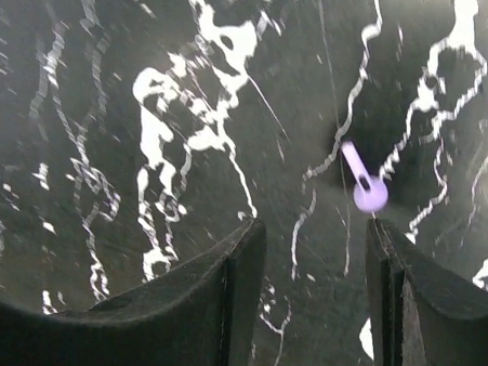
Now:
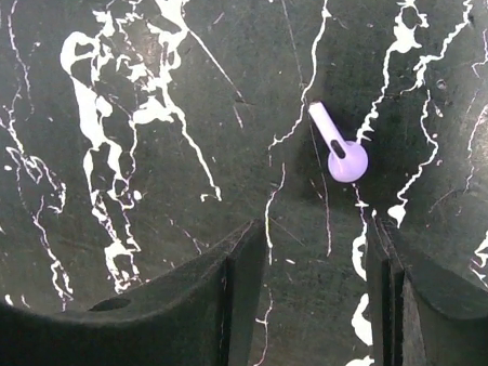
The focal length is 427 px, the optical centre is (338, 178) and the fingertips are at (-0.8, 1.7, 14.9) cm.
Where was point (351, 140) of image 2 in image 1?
[375, 176]
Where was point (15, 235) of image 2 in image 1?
[65, 237]
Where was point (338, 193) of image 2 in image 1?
[359, 220]
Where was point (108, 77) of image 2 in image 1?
[174, 108]
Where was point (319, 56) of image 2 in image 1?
[355, 107]
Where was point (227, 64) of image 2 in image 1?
[277, 106]
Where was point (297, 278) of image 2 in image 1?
[315, 293]
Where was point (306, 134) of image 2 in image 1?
[337, 168]
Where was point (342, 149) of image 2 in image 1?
[367, 183]
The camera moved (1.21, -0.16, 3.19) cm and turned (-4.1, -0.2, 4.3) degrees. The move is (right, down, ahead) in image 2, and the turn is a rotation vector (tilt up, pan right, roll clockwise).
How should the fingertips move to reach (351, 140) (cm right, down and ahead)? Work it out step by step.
In image 1: (375, 176)
Lens distortion: small
Without the rotation = (375, 176) rotated by (4.1, 0.2, -4.3) degrees = (375, 143)
Shift in x = 375 − 351 = 24 px
Pixels from centre = 375 − 338 = 37 px
Depth = (focal length × move right − pixels from centre × move ahead) / shift = (427 × 1.21 − 37 × 3.19) / 24 = (516.67 − 118.03) / 24 = 398.64 / 24 = 16.6 cm
Right of the camera = (x − centre x) × depth / focal length = (351 − 338) × 16.6 / 427 = 0.5 cm
Down from the camera = (y − centre y) × depth / focal length = (140 − 178) × 16.6 / 427 = -1.5 cm
From the fingertips = (right, down, depth) − fingertips = (0.5, -1.5, 16.6) − (-0.8, 1.7, 14.9) = (1.3, -3.2, 1.7) cm
If I closed now, would that point be between the fingertips? no
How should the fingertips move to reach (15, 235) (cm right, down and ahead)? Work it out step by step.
In image 1: (65, 237)
Lens distortion: small
Without the rotation = (65, 237) rotated by (4.1, 0.2, -4.3) degrees = (74, 226)
Shift in x = 74 − 15 = 59 px
Pixels from centre = 74 − 338 = -264 px
Depth = (focal length × move right − pixels from centre × move ahead) / shift = (427 × 1.21 − (-264) × 3.19) / 59 = (516.67 − (-842.16)) / 59 = 1358.83 / 59 = 23.0 cm
Right of the camera ≈ -17.6 cm
Down from the camera ≈ 3.1 cm
From the fingertips = (right, down, depth) − fingertips = (-17.6, 3.1, 23.0) − (-0.8, 1.7, 14.9) = (-16.8, 1.4, 8.1) cm
If I closed now, would that point be between the fingertips? no
